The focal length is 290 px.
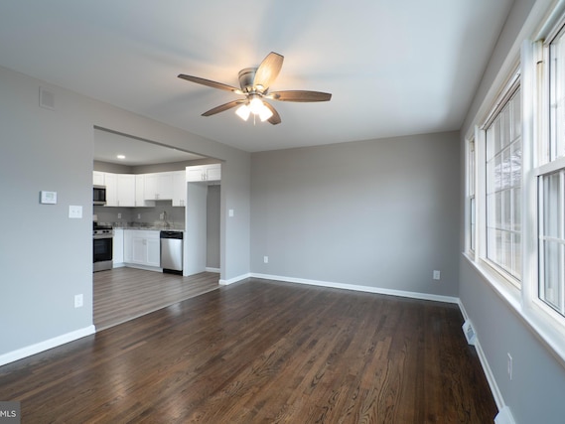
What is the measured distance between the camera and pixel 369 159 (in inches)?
186

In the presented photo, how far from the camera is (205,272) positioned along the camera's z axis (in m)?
6.05

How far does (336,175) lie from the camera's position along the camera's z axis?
16.2 feet

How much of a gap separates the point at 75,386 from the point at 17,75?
2.59 meters

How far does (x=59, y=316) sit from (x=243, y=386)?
6.41ft

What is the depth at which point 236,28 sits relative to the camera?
1894 mm

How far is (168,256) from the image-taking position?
19.2ft

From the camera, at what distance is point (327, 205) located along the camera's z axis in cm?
501

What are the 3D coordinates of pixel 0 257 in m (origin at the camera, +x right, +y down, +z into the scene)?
(-2.33, 0.38, 2.26)

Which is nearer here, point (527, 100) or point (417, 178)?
point (527, 100)

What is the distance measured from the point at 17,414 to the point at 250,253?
414cm

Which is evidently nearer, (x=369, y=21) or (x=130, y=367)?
(x=369, y=21)

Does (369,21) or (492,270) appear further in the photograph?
(492,270)

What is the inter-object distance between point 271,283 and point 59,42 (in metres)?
4.34

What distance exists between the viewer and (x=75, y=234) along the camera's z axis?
9.12ft

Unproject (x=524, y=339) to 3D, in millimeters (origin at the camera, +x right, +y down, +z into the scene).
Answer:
(1243, 654, 1543)

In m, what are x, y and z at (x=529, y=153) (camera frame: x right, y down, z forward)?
(1.26, -0.30, 1.53)

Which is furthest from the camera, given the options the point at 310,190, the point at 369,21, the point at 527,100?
the point at 310,190

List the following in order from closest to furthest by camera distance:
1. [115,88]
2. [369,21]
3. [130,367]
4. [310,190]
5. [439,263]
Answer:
[369,21] < [130,367] < [115,88] < [439,263] < [310,190]

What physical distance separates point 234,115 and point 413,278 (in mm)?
3507

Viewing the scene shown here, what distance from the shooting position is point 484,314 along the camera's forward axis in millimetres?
2495

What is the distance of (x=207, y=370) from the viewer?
230cm

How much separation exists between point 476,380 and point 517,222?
1.24 m
